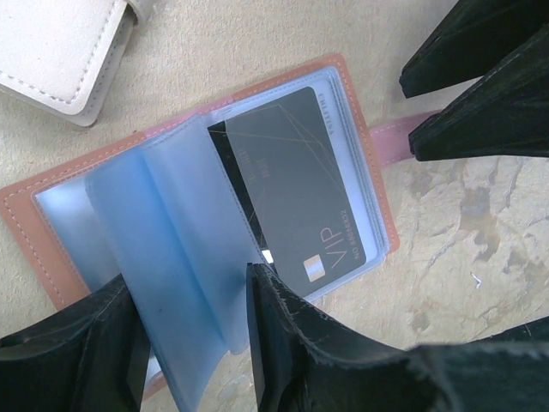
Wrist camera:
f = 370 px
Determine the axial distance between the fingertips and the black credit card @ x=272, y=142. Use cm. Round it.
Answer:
about 4 cm
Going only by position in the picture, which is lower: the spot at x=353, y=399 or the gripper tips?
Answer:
the spot at x=353, y=399
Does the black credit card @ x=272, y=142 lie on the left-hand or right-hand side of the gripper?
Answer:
right
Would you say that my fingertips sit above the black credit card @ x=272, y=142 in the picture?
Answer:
no
